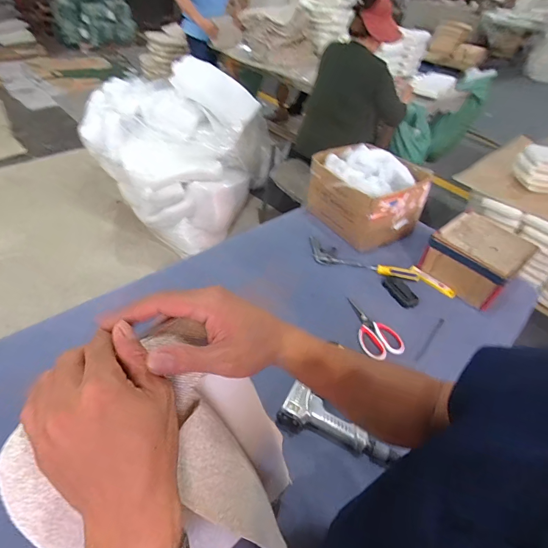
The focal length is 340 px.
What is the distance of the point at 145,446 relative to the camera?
21.0 centimetres

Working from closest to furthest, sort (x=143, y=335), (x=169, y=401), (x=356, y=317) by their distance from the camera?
(x=169, y=401) → (x=143, y=335) → (x=356, y=317)

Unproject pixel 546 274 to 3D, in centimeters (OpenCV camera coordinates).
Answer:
(135.7, 0.2, 170.3)

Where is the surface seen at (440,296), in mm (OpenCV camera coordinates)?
(462, 61, 944)

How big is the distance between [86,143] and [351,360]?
88.22 inches

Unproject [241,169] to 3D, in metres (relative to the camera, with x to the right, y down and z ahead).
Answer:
(-0.206, -0.668, 2.191)

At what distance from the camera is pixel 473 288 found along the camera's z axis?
0.937 m

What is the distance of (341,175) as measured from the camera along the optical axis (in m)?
0.988

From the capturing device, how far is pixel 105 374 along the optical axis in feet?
0.711

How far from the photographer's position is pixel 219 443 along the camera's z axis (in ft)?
0.987

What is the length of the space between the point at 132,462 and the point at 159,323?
110 mm

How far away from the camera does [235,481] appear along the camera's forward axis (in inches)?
12.48

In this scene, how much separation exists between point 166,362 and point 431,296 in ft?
2.818

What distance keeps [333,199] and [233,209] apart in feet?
4.290

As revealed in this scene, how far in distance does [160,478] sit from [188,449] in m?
0.070

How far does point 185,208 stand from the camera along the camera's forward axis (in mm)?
2003

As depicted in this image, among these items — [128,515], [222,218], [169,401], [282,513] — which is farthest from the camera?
[222,218]

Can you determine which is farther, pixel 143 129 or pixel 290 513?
pixel 143 129

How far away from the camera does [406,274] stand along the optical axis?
979mm

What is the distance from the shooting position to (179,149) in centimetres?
197.3

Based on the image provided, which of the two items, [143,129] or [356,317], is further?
[143,129]

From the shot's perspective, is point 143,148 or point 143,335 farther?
point 143,148

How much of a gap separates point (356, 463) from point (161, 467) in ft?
1.686
